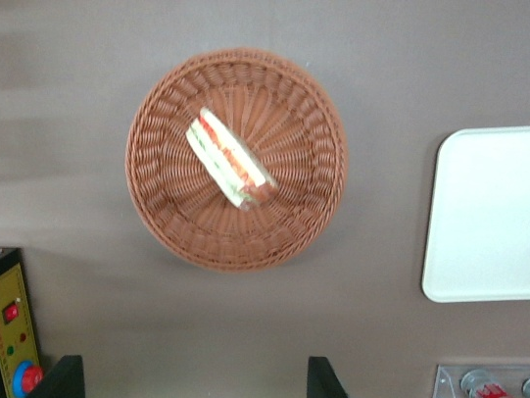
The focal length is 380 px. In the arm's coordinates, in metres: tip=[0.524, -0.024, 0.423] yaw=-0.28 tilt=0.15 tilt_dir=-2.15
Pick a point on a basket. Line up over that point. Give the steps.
Basket: at (262, 95)
Where the gripper would land: (229, 189)
Offset right in the picture ~ 0.046 m
Offset up in the picture ~ 0.130 m
Picture right, in the arm's axes = (cos(yaw), sin(yaw)) = (cos(-0.28), sin(-0.28)) = (0.961, -0.276)
Picture up, in the arm's axes = (-sin(yaw), cos(yaw)) = (0.276, 0.961)
Move = offset right * picture right + offset up * picture up = 0.046 * (0.961, -0.276) + 0.130 * (0.276, 0.961) = (0.080, 0.112) m
New position = tip + move = (0.524, -0.024) + (0.080, 0.112) = (0.604, 0.088) m
Distance to move = sqrt(0.080**2 + 0.112**2) = 0.138 m
Lined up before moving (within 0.02 m)? 0.138 >= 0.02, so no
